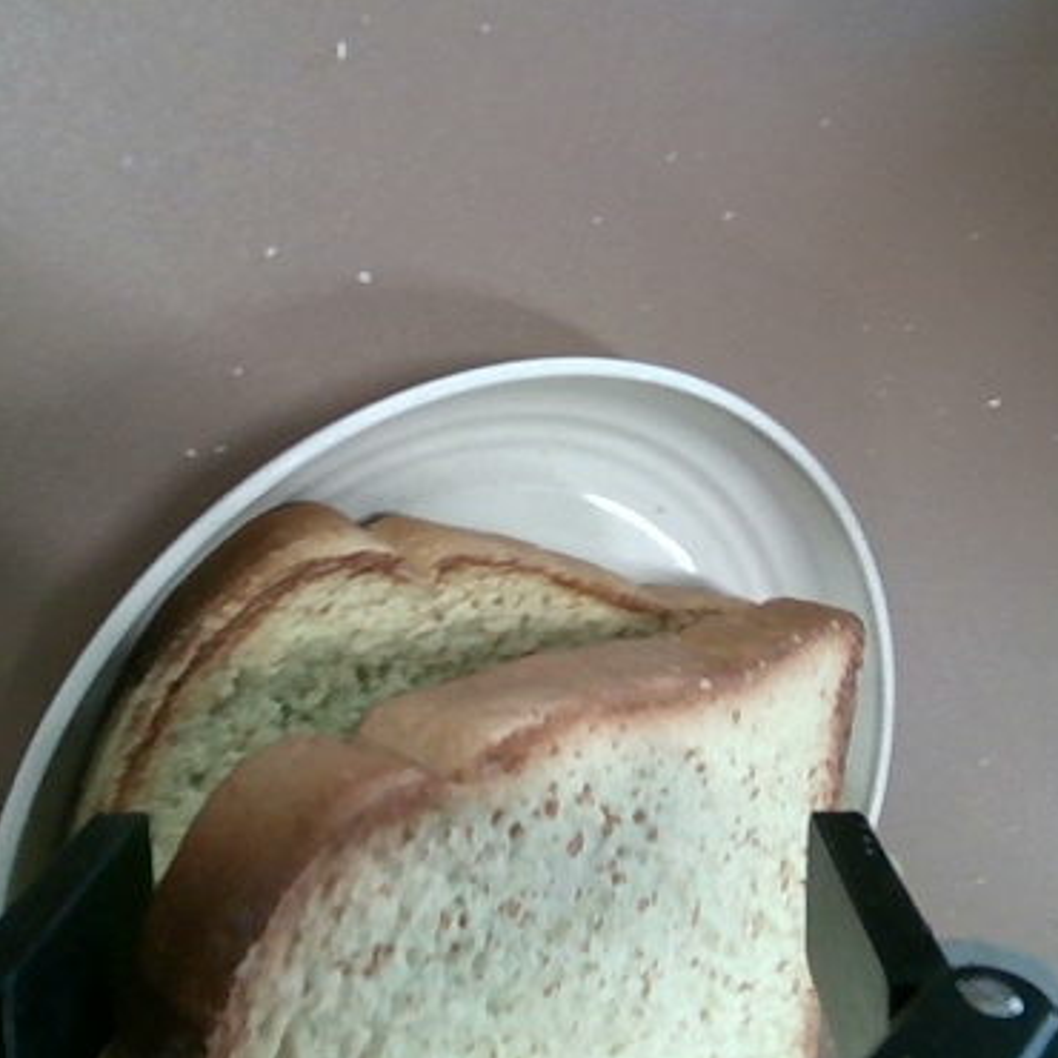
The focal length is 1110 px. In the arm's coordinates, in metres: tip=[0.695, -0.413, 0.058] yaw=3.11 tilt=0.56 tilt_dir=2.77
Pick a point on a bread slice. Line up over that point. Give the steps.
Bread slice: pixel (324, 616)
Going straight down, the gripper lands at: (483, 834)
Error right in the image ≈ -0.008 m
Error up in the image ≈ 0.022 m
Image right, in the arm's axes = (cos(yaw), sin(yaw)) = (cos(3.11), sin(3.11)) = (-1.000, 0.032)
Image up, in the arm's axes = (-sin(yaw), cos(yaw)) = (-0.032, -1.000)
Move = error right × image right + error up × image up = -0.008 × (-1.000, 0.032) + 0.022 × (-0.032, -1.000) = (0.007, -0.022) m
Target = tip + move = (0.695, -0.413) + (0.007, -0.022) = (0.702, -0.435) m
Distance to move = √(0.007² + (-0.022)²) = 0.023 m
Lined up before moving (within 0.02 m)? 0.023 ≥ 0.02, so no
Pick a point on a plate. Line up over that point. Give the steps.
Plate: pixel (636, 467)
Going straight down, the gripper lands at: (483, 834)
Error right in the image ≈ 0.066 m
Error up in the image ≈ 0.030 m
Image right, in the arm's axes = (cos(yaw), sin(yaw)) = (cos(3.11), sin(3.11)) = (-1.000, 0.032)
Image up, in the arm's axes = (-sin(yaw), cos(yaw)) = (-0.032, -1.000)
Move = error right × image right + error up × image up = 0.066 × (-1.000, 0.032) + 0.030 × (-0.032, -1.000) = (-0.067, -0.028) m
Target = tip + move = (0.695, -0.413) + (-0.067, -0.028) = (0.628, -0.441) m
Distance to move = √((-0.067)² + (-0.028)²) = 0.073 m
Lined up before moving (within 0.02 m)? 0.073 ≥ 0.02, so no
